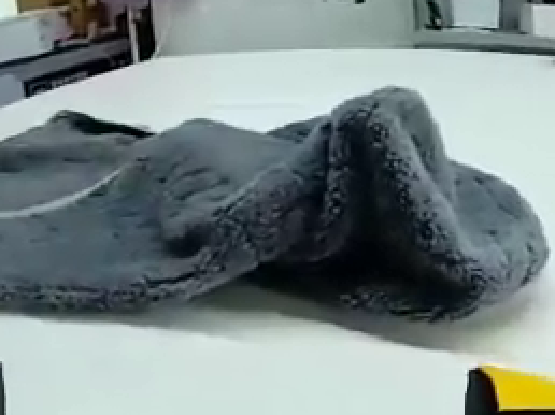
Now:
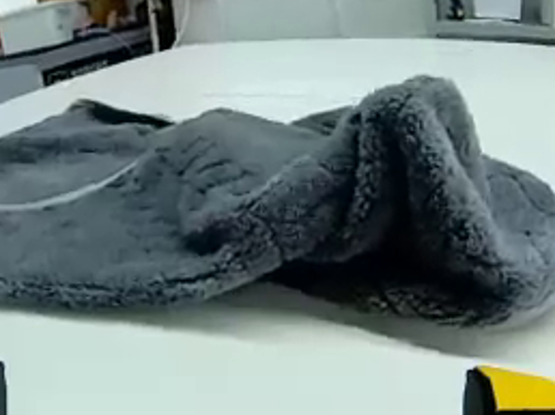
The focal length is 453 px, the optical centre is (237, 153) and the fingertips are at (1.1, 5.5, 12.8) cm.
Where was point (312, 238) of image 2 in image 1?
[286, 240]
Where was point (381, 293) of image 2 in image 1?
[353, 291]
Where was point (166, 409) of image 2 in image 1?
[153, 403]
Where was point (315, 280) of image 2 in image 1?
[290, 279]
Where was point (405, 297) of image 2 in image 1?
[376, 294]
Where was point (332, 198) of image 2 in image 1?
[304, 203]
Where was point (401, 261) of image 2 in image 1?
[371, 260]
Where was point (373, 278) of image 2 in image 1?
[345, 277]
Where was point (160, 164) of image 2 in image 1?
[141, 172]
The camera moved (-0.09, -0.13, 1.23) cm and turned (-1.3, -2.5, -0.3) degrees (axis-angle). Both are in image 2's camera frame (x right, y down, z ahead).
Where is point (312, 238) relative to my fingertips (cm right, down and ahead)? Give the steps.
In image 1: (286, 240)
Lens distortion: small
Corrected for the turn = (286, 240) rotated by (1.3, 2.5, 0.3) degrees = (305, 230)
Disparity in y = 230 - 238 = -8 px, too small to triangulate
Depth by eye ~ 17.6 cm
Right of the camera = (x - centre x) * depth / focal length = (312 - 237) * 17.6 / 453 = 2.9 cm
Down from the camera = (y - centre y) * depth / focal length = (238 - 153) * 17.6 / 453 = 3.3 cm
Offset = (right, down, depth) - fingertips = (2.9, 3.3, 17.6) - (1.1, 5.5, 12.8) = (1.8, -2.2, 4.8) cm
Would closing now pinch that exact spot? no
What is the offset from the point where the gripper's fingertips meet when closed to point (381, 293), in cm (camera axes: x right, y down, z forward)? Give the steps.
In image 1: (353, 291)
Lens distortion: too large to triangulate
Depth by eye ~ 17.4 cm
Right of the camera ~ 6.0 cm
Down from the camera ~ 5.8 cm
Offset = (right, down, depth) - fingertips = (6.0, 5.8, 17.4) - (1.1, 5.5, 12.8) = (4.9, 0.3, 4.6) cm
Would closing now pinch that exact spot? no
